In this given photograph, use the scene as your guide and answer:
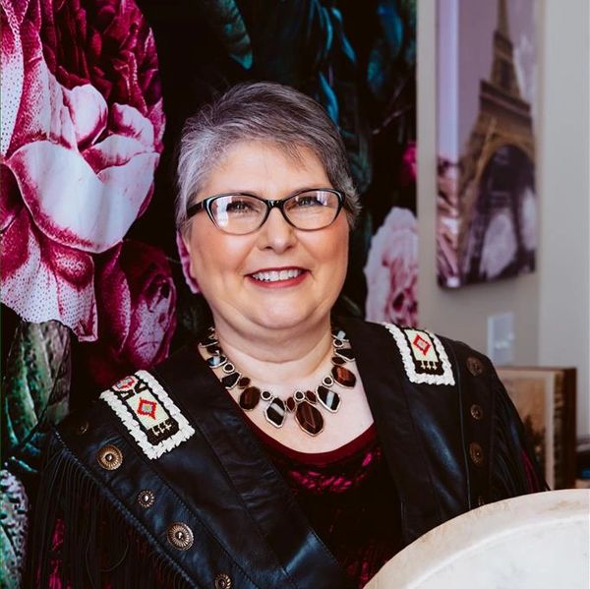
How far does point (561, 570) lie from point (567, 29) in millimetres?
2265

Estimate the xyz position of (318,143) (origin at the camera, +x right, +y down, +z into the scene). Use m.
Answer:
(0.03, -0.21, 1.35)

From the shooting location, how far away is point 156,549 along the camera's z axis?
1.20 metres

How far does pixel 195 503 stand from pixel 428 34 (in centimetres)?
132

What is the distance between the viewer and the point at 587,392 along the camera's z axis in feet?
10.2

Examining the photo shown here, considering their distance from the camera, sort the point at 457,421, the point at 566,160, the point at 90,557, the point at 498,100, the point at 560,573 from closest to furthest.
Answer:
1. the point at 560,573
2. the point at 90,557
3. the point at 457,421
4. the point at 498,100
5. the point at 566,160

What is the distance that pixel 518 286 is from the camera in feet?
8.87

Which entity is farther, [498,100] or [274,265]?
[498,100]

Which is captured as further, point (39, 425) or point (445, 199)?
point (445, 199)

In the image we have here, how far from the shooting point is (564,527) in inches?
36.0

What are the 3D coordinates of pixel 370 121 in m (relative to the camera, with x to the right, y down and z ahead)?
(0.15, -0.35, 1.93)

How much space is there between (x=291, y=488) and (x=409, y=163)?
3.23ft

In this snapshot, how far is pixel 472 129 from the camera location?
229cm

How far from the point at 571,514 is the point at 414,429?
1.56 ft

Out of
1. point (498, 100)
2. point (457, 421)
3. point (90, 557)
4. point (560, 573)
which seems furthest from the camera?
point (498, 100)

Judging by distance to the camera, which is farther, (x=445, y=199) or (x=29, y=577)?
(x=445, y=199)

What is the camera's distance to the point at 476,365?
4.93 feet

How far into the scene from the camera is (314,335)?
4.60 ft

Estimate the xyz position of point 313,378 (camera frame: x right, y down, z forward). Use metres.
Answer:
(0.03, 0.12, 1.40)

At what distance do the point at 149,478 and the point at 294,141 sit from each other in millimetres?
492

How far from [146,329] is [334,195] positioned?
35 centimetres

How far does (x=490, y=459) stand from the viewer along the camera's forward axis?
4.68 ft

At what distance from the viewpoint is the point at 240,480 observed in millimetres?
1247
